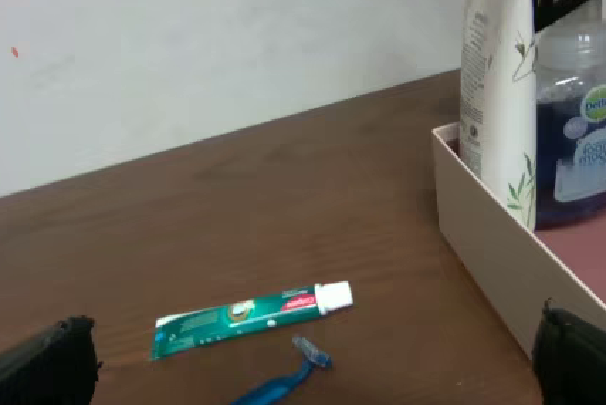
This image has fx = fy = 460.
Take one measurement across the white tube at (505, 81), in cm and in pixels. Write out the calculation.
Real size ≈ 4.1 cm
Edge pixels: (461, 81), (534, 81)
Size in the image = 534 − 461 = 73 px
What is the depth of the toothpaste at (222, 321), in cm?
32.6
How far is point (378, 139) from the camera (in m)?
0.517
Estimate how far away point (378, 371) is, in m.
0.275
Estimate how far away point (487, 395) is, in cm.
24.9
